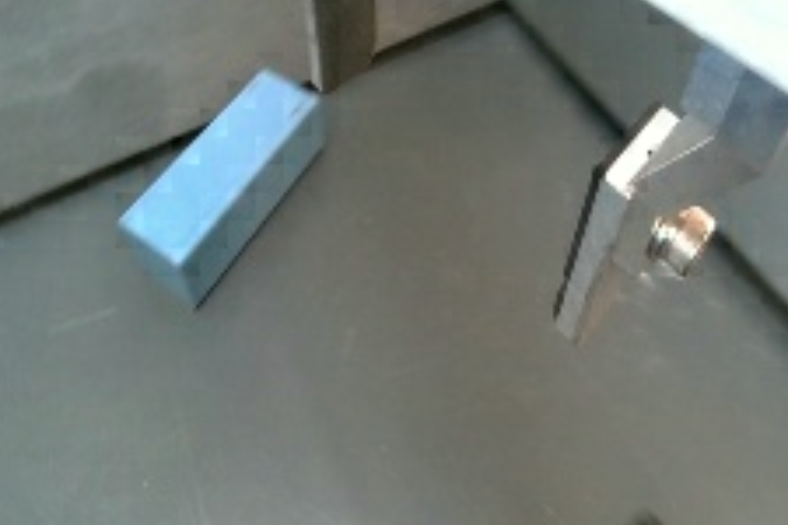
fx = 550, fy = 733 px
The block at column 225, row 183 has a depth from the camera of 258 millimeters.
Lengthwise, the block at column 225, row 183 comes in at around 101 millimeters.
